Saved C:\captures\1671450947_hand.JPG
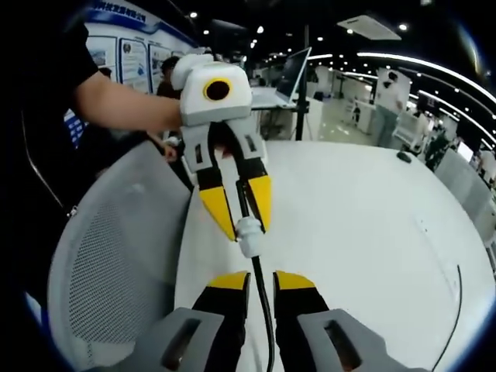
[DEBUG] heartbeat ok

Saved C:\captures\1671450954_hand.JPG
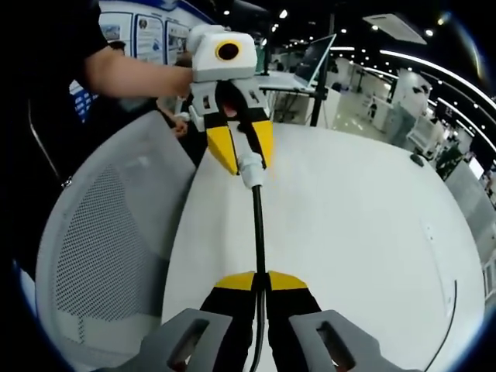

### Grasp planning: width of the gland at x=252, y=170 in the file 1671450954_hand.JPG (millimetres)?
19 millimetres.

